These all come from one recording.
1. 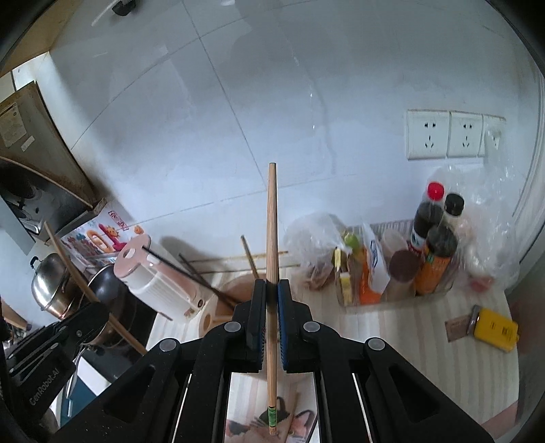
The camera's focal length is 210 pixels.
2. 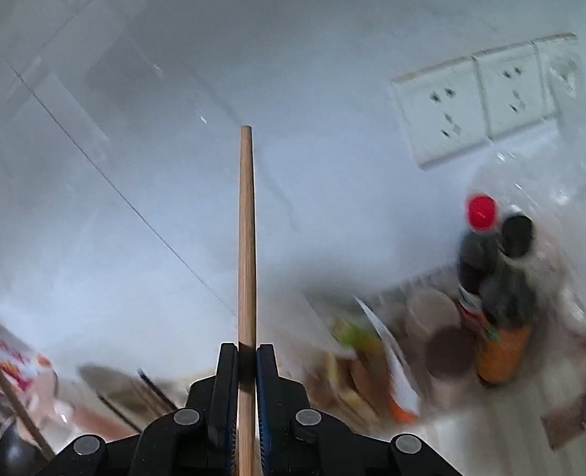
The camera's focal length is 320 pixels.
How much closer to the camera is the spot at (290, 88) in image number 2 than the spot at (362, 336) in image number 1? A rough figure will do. 0.11 metres
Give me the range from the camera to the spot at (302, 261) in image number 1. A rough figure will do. 0.51 metres
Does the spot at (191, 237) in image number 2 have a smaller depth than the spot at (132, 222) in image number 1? yes
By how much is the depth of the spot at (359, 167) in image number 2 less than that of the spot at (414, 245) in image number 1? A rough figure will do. 0.06 metres
